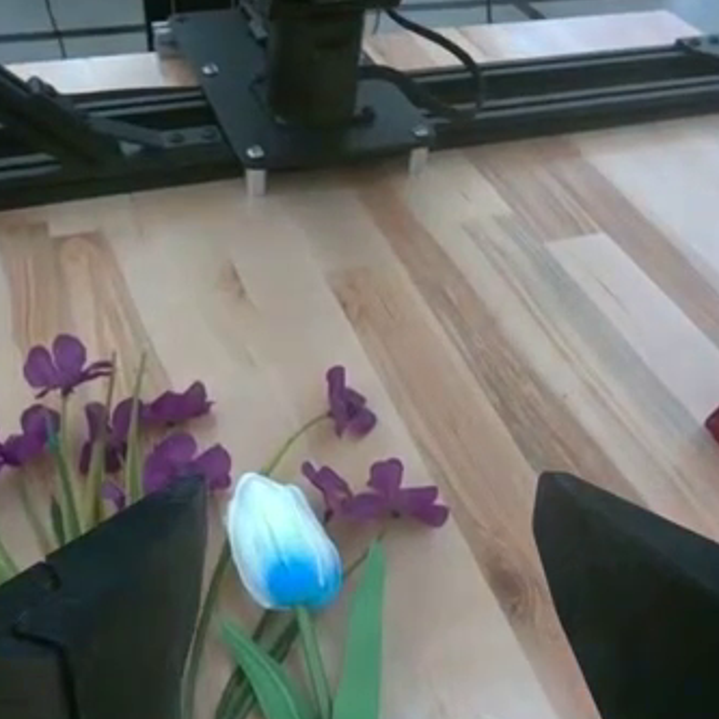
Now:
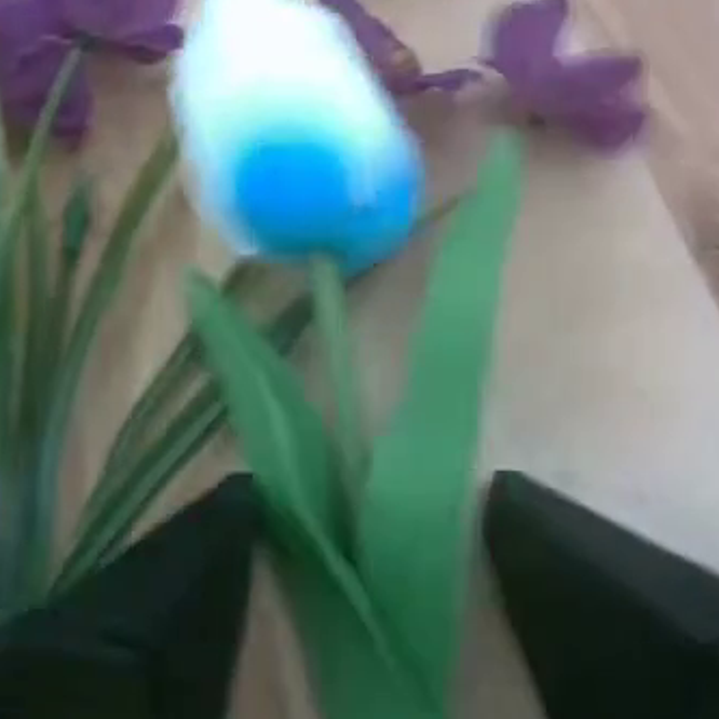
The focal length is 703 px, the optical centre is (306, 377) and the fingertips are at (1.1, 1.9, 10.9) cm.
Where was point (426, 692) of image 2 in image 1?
out of view
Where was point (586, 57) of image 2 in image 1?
[414, 487]
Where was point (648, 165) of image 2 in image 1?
[463, 534]
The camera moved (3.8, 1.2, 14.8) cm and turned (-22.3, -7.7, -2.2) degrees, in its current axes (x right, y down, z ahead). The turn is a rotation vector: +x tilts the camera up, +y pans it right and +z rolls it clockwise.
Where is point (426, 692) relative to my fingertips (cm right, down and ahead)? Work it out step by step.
In image 1: out of view, so can't triangulate
Depth ≈ 9.2 cm
Right of the camera = (x − centre x) × depth ÷ focal length = (426 − 306) × 9.2 ÷ 703 = 1.6 cm
Down from the camera = (y − centre y) × depth ÷ focal length = (692 − 377) × 9.2 ÷ 703 = 4.1 cm
Offset = (right, down, depth) − fingertips = (1.6, 4.1, 9.2) − (1.1, 1.9, 10.9) = (0.5, 2.2, -1.7) cm
Would the fingertips close on that exact spot? maybe
